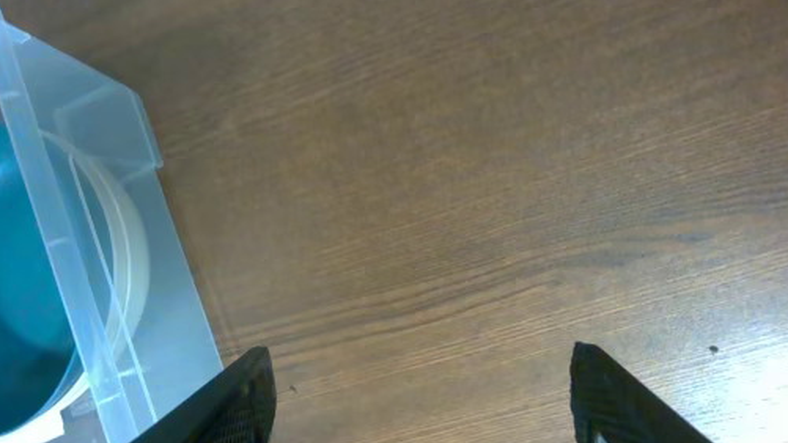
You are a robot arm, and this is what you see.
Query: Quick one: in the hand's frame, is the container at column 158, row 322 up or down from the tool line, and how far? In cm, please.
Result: 15.1 cm down
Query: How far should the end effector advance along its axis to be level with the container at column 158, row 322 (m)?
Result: 0.198 m
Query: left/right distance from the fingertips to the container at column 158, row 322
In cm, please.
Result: 17.0 cm left
